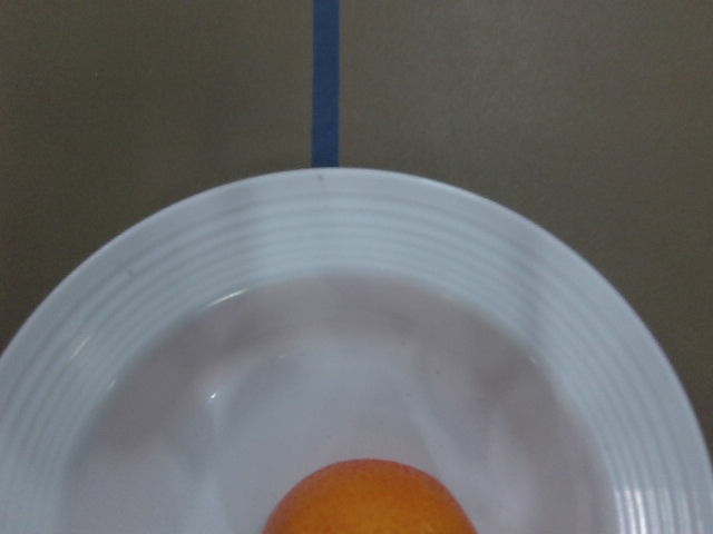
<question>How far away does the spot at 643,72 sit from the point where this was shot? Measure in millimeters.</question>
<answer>about 194 mm</answer>
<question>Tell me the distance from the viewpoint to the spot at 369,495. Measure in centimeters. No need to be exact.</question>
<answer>about 14 cm</answer>
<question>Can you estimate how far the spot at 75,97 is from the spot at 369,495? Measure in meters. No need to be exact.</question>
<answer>about 0.17 m</answer>
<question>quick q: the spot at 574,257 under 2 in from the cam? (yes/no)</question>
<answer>no</answer>
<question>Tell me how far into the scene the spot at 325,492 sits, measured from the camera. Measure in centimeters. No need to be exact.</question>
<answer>about 14 cm</answer>
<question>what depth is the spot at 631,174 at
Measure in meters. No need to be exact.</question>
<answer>about 0.19 m</answer>
